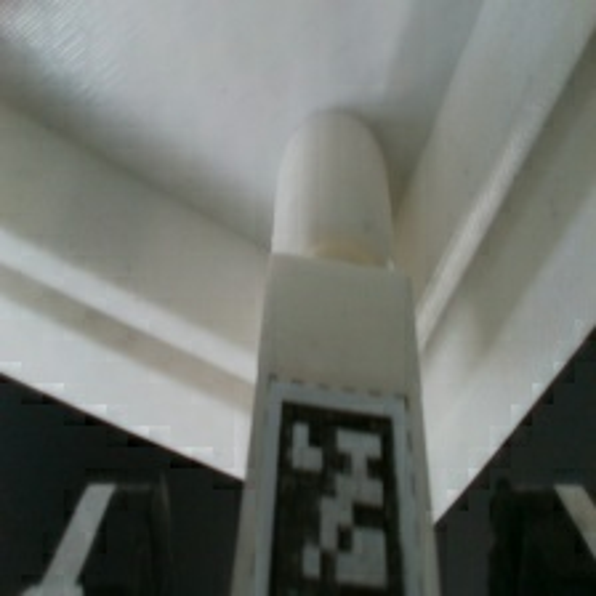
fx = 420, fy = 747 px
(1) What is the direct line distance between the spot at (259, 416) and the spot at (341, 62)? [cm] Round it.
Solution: 6 cm
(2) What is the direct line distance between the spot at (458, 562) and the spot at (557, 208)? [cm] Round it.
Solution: 15 cm
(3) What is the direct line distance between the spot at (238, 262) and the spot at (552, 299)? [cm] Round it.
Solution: 8 cm
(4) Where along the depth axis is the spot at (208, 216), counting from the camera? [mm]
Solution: About 130 mm.
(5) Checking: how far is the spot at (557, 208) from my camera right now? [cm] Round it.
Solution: About 9 cm from the camera.
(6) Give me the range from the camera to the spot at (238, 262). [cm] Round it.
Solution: Roughly 13 cm.
